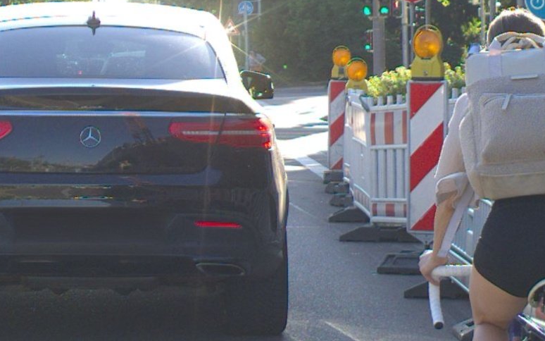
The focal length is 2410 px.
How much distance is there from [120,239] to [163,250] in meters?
0.21

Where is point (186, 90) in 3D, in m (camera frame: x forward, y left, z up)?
(11.36, 0.41, 0.37)

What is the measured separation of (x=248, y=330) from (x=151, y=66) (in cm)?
142

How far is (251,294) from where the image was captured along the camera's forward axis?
12.0m

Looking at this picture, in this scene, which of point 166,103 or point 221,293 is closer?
point 166,103

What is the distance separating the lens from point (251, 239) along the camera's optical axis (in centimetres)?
1131

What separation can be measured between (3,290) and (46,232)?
123cm

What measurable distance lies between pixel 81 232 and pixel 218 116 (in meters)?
0.85

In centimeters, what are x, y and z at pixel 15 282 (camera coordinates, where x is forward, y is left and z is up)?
(1140, 121, -52)

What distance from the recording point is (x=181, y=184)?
11361 millimetres

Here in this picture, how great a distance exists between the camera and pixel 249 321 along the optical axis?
39.5 ft

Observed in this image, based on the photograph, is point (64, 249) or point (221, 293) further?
point (221, 293)

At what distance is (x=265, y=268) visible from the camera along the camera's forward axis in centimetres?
1143

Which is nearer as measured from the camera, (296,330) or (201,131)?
(201,131)

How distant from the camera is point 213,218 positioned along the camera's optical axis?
449 inches

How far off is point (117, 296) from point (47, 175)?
0.82 m

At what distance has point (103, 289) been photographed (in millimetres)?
11626

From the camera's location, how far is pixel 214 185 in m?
11.4

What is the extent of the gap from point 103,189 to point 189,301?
117 centimetres

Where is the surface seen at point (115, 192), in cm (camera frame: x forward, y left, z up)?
(1126, 73, -10)

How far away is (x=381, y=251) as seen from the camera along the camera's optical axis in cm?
1823
